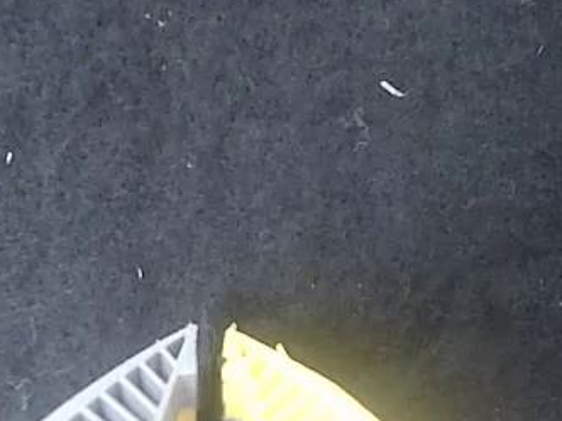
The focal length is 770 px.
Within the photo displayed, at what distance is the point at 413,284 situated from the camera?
0.136 m

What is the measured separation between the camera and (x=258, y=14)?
140mm

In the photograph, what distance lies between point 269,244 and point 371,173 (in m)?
0.022

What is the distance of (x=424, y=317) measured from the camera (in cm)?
13.6

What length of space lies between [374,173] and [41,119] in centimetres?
6.0

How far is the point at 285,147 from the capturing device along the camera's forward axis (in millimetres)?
139

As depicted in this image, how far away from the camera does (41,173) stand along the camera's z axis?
0.138 metres

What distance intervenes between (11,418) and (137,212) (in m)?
0.042

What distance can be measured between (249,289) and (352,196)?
25 mm

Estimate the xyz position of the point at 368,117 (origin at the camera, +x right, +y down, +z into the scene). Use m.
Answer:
(0.016, -0.017, 0.139)

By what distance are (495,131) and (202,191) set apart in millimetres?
54

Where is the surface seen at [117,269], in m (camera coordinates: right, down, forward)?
(-0.029, 0.011, 0.137)

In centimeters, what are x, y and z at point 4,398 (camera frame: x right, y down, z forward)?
(-4.8, 3.3, 13.4)

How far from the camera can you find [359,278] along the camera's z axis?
0.449ft

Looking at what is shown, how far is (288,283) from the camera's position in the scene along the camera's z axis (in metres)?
0.137

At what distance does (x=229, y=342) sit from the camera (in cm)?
12.9

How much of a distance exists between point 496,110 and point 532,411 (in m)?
0.054

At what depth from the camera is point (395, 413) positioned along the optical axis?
135 mm
